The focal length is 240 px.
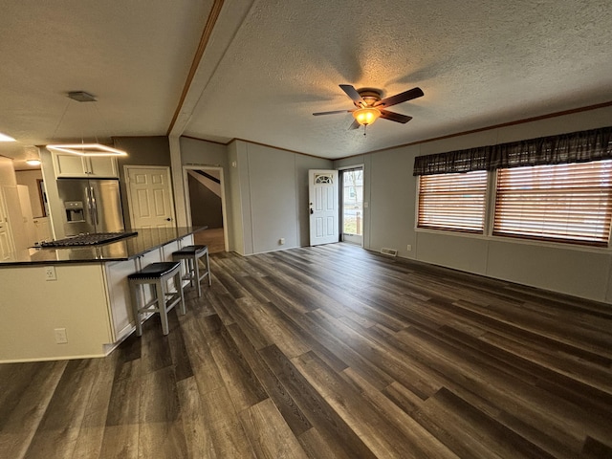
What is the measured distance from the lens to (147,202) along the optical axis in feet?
16.0

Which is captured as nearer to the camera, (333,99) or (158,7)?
(158,7)

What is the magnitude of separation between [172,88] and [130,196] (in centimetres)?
278

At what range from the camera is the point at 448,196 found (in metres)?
4.25

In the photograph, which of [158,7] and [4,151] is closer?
[158,7]

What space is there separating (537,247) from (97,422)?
4.80 m

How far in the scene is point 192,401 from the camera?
1568mm

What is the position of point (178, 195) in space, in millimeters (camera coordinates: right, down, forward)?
(-2640, -702, 5031)

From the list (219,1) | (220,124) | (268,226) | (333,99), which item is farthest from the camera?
(268,226)

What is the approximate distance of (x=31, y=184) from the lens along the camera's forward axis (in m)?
6.57

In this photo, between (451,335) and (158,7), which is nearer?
(158,7)

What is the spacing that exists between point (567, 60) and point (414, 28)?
1.39 m

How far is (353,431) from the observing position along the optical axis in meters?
1.35

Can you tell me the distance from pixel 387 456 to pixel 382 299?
1910mm

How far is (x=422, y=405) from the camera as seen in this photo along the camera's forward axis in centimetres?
151

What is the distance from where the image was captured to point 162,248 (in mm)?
3045

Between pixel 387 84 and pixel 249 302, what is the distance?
294 centimetres

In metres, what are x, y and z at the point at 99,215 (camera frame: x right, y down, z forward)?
(-3.88, -0.26, 4.59)

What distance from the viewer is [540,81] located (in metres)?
2.35

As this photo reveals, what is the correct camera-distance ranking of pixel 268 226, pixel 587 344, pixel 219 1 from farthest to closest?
pixel 268 226
pixel 587 344
pixel 219 1

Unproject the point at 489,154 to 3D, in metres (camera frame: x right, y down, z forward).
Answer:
(2.70, -1.11, 3.58)

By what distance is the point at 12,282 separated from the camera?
1.89 meters

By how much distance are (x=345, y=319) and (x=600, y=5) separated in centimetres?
291
